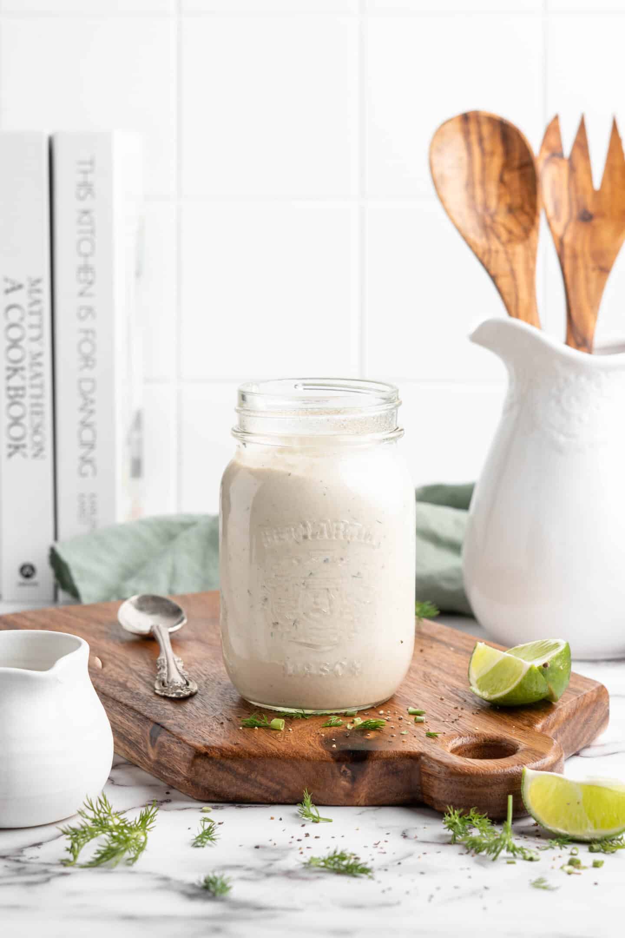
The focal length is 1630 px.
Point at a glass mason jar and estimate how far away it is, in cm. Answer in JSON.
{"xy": [317, 547], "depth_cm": 60.8}
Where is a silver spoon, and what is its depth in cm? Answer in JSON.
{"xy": [160, 629], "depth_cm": 69.3}
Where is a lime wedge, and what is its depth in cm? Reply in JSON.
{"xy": [505, 677], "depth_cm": 62.8}
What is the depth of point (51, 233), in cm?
85.9
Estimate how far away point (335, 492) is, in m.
0.609
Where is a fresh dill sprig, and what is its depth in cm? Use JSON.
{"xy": [113, 832], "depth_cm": 55.4}
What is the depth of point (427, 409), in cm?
102.6
